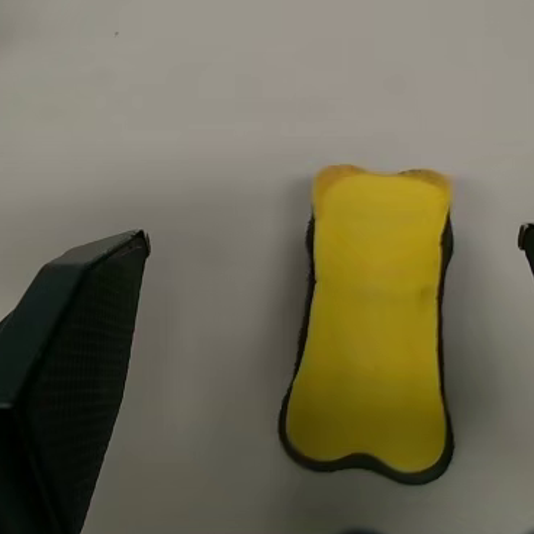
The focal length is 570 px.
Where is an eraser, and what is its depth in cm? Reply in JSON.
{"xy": [376, 321], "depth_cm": 12.9}
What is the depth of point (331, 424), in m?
0.122
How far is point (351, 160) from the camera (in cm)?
17.1
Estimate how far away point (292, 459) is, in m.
0.131
